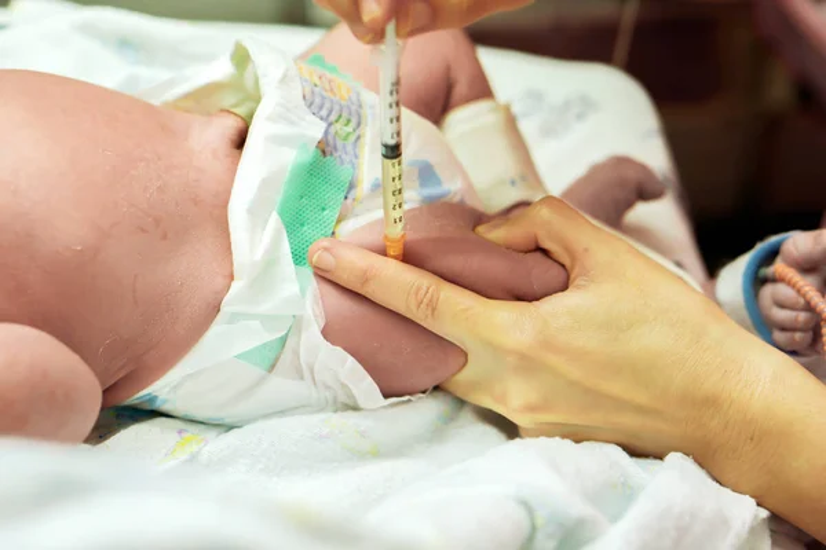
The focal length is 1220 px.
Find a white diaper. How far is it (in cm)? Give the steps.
Pixel: (266, 267)
Edges: (249, 421), (318, 72)
Span in pixels = sqrt((318 - 249)^2 + (421 - 72)^2) = 356 px
Physical span ≈ 13.6 cm
Depth = focal length * physical span / span in pixels = 1220 * 13.6 / 356 = 46.6 cm
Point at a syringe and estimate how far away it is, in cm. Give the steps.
Pixel: (393, 147)
Edges: (390, 24), (395, 257)
Span in pixels = sqrt((395 - 390)^2 + (257 - 24)^2) = 233 px
Physical span ≈ 8.6 cm
Depth = focal length * physical span / span in pixels = 1220 * 8.6 / 233 = 45.0 cm
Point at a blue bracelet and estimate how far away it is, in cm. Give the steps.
Pixel: (752, 278)
Edges: (757, 334), (767, 241)
Span in pixels = sqrt((767 - 757)^2 + (334 - 241)^2) = 94 px
Physical span ≈ 4.1 cm
Depth = focal length * physical span / span in pixels = 1220 * 4.1 / 94 = 53.2 cm
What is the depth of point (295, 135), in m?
0.479
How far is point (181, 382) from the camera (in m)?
0.458
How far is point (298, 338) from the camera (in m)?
0.467
